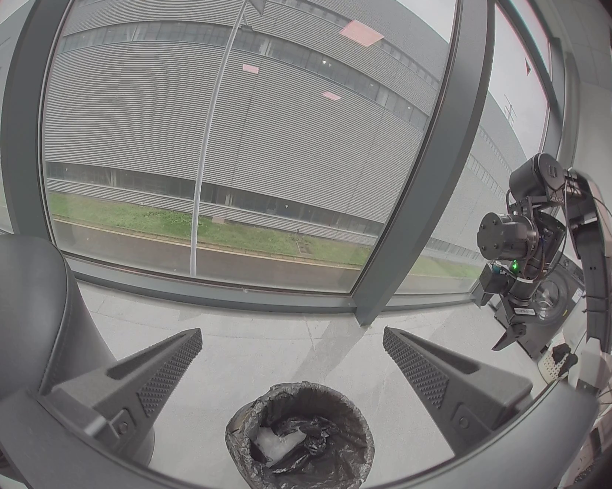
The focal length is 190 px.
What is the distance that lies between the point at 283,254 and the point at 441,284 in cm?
113.7

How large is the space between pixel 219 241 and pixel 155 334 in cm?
37.2

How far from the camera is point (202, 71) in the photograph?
34.4 centimetres

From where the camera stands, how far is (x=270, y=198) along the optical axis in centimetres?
58.6

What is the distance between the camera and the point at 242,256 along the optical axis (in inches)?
26.27

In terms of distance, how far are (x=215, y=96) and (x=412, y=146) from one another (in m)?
0.67

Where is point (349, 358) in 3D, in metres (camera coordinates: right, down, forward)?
(0.170, 0.430, 0.660)

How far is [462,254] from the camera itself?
1036 mm

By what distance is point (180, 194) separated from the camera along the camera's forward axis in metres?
0.50

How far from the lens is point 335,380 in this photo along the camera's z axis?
56.7 centimetres

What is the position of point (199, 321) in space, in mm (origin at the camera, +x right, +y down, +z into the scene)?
(-360, 268, 575)

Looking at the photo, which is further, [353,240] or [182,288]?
[353,240]

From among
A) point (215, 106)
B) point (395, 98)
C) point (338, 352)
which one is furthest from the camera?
point (338, 352)

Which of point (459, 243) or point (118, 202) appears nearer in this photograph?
point (118, 202)

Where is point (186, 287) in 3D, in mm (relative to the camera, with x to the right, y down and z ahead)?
(-438, 163, 622)

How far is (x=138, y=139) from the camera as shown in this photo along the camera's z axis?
0.38m

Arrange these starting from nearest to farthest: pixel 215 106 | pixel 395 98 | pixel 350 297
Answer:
pixel 215 106 < pixel 395 98 < pixel 350 297

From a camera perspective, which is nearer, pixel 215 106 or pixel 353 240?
pixel 215 106

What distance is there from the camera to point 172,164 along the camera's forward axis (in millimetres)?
450

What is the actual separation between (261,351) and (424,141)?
93.3cm

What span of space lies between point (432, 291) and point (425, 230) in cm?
80.6

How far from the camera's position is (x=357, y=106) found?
0.50 metres

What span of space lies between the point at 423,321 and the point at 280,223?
3.276ft
